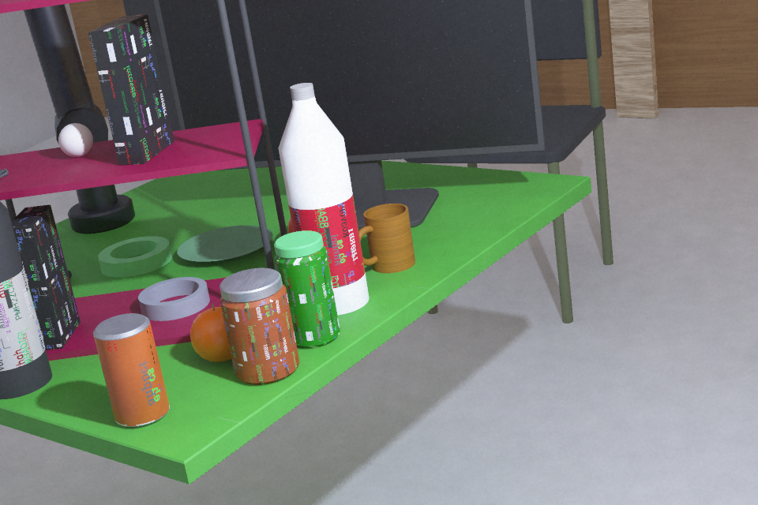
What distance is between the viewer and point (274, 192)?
173.7 cm

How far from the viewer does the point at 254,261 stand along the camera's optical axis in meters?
1.863

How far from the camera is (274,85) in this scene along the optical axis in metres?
1.951

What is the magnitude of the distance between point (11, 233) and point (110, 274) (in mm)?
406

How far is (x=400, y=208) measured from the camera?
175.8cm

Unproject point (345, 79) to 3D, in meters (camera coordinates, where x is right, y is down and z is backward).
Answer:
(-0.054, -0.279, -1.916)

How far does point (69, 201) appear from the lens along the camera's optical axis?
470.5 centimetres

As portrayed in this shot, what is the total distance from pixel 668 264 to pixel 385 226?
1.778 meters

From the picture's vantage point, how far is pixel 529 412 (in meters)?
2.656

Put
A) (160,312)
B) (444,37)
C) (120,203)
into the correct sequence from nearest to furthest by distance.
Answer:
(160,312) → (444,37) → (120,203)

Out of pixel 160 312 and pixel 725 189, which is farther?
pixel 725 189

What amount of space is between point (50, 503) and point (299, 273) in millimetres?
1353

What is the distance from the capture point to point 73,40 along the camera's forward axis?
6.672ft

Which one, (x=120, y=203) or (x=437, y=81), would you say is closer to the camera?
(x=437, y=81)

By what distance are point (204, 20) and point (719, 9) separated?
3049mm

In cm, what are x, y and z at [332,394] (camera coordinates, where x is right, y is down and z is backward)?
(-11.3, 34.1, -287.1)

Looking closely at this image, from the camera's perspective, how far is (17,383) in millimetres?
1521
